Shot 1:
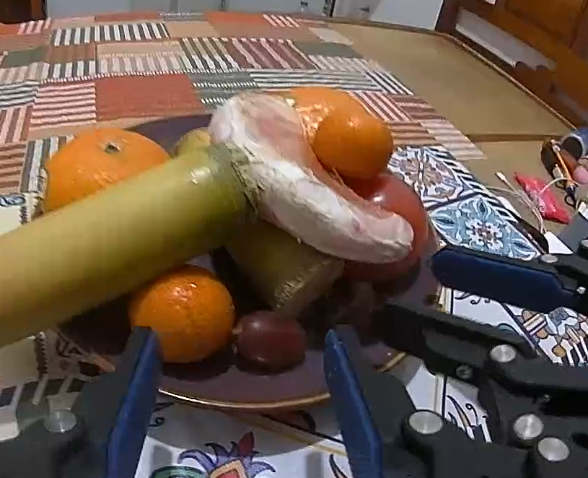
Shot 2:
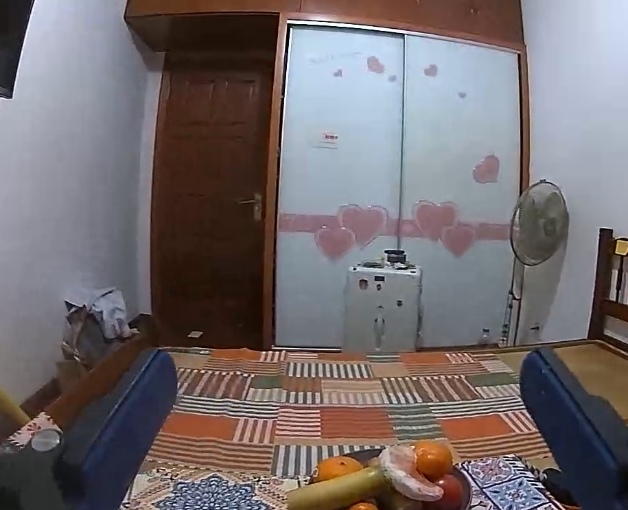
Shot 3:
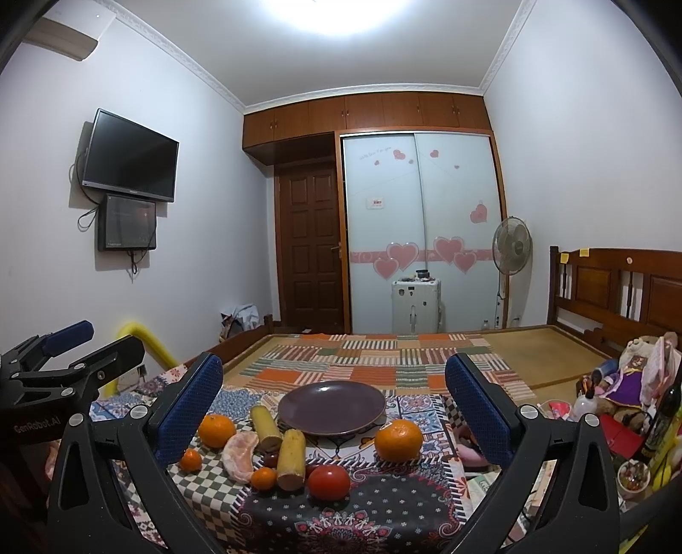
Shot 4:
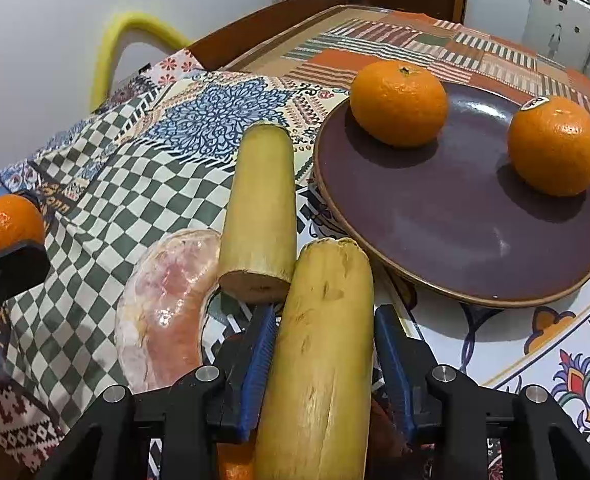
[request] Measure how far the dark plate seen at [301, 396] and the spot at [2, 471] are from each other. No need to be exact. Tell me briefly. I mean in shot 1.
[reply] Approximately 102 mm.
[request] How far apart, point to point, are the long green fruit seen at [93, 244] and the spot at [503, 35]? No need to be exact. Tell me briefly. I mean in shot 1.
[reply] My estimate is 1597 mm.
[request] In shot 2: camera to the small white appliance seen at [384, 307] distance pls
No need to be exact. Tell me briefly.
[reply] Somewhere near 2007 mm.
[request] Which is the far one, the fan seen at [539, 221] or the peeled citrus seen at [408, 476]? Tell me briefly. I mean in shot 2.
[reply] The farther one is the fan.
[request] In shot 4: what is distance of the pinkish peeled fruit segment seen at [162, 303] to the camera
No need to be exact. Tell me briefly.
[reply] Roughly 137 mm from the viewpoint.
